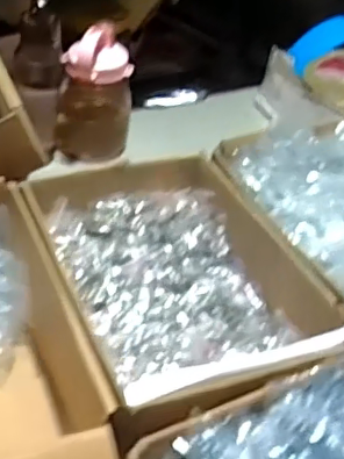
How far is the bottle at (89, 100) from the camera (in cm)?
96.5
